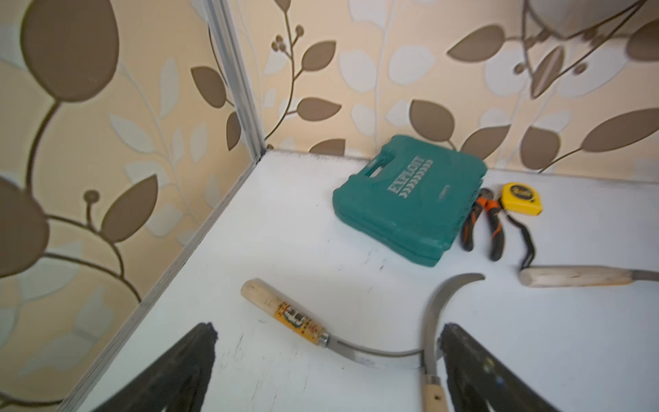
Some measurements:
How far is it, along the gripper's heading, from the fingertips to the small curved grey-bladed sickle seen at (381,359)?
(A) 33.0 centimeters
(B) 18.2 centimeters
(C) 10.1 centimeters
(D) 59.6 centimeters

(C) 10.1 centimeters

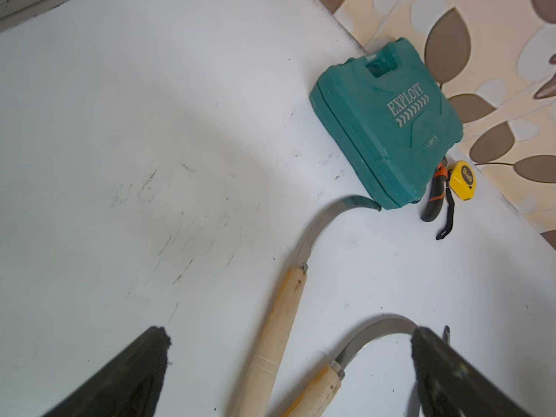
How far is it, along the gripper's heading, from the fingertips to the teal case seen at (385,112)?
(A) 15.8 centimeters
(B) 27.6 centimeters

(B) 27.6 centimeters

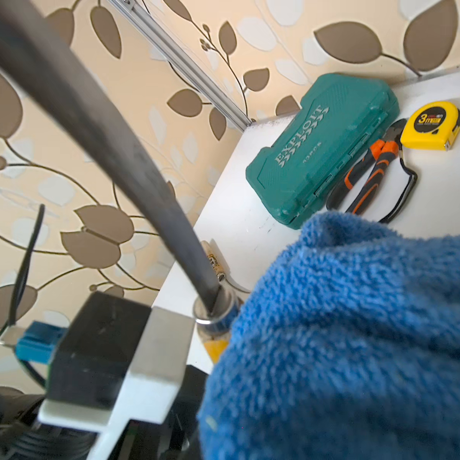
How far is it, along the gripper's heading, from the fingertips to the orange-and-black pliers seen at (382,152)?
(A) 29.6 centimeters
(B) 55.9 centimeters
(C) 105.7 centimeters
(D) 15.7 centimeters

(A) 29.6 centimeters

